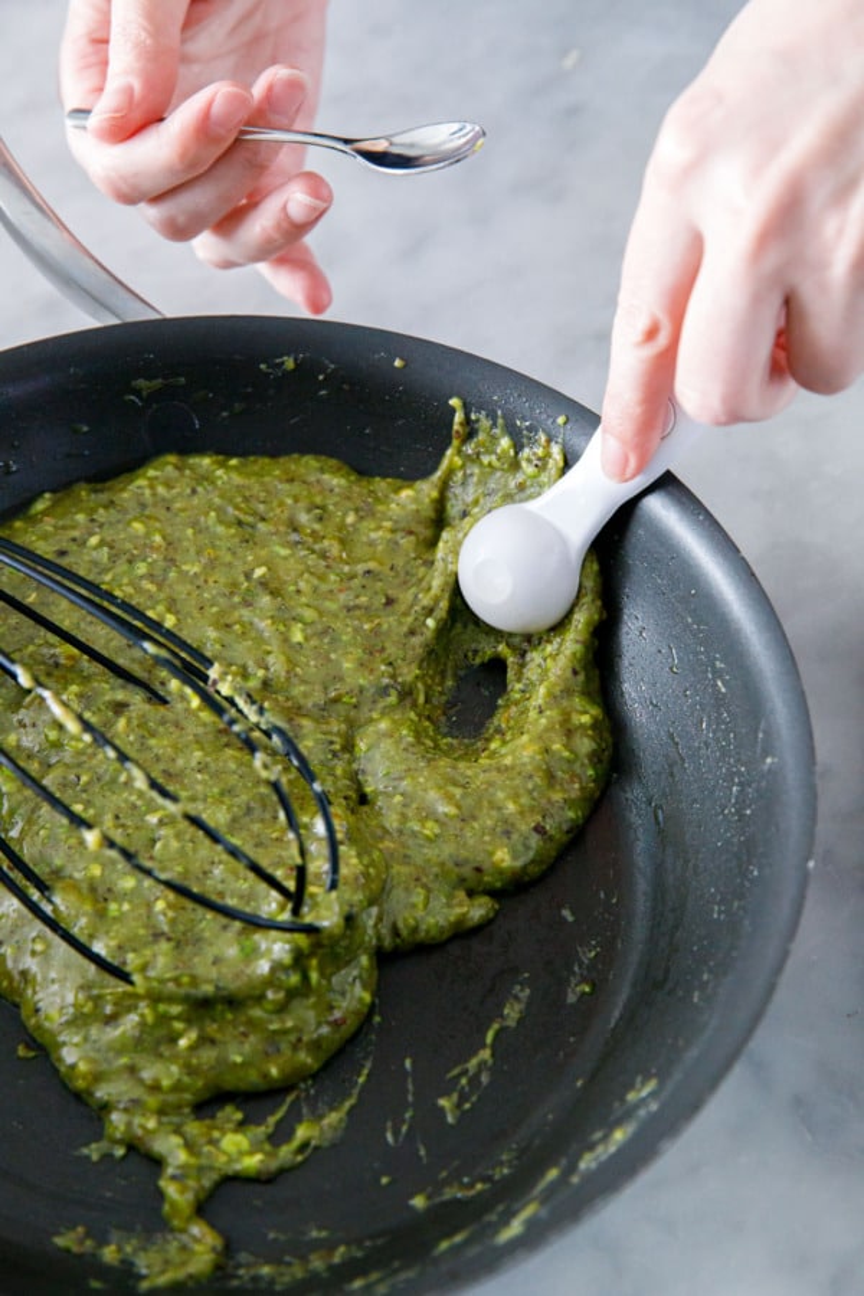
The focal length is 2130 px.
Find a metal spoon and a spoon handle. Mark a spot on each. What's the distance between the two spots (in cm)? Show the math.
Metal spoon: pixel (375, 149), depth ≈ 60.7 cm
Spoon handle: pixel (251, 134), depth ≈ 59.0 cm
Offset across the image ≈ 3.4 cm
Depth offset = 60.7 - 59.0 = 1.7 cm
Straight-line distance = √(offset across the image² + depth offset²) = √(3.4² + 1.7²) = 3.8 cm
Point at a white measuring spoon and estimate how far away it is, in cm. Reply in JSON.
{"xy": [550, 537], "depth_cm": 58.7}
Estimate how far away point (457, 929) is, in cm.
55.5
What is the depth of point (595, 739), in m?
0.586
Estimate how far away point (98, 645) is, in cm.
59.8
